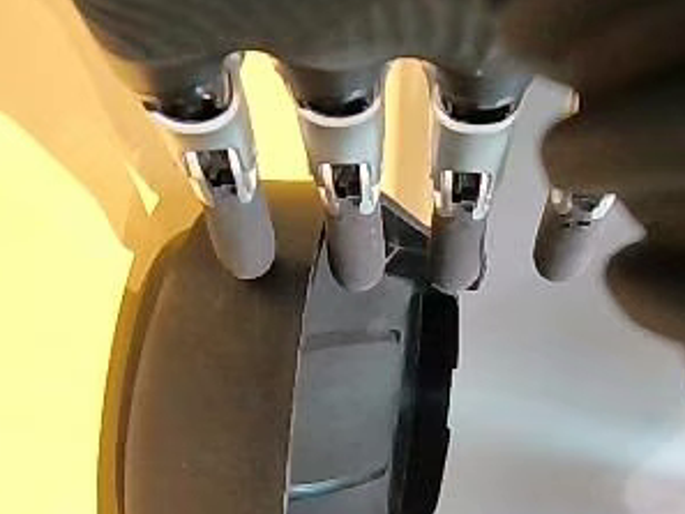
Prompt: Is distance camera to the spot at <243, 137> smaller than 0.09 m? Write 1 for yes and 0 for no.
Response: 0

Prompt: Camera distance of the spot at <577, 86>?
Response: about 0.067 m

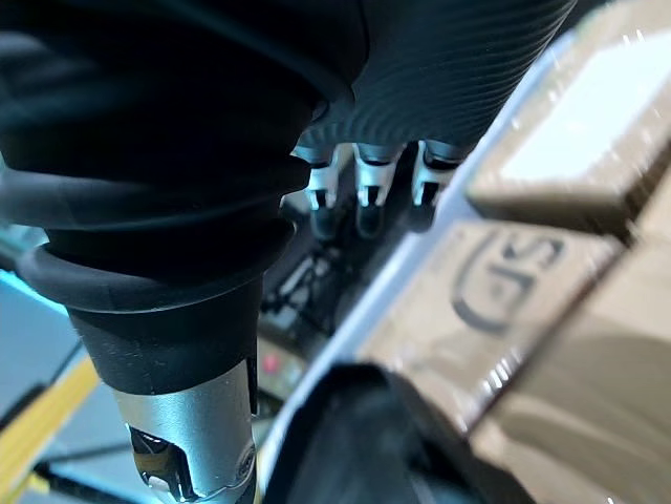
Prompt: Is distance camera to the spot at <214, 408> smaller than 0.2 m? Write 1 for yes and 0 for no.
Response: 1

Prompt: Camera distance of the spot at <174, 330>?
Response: about 0.068 m

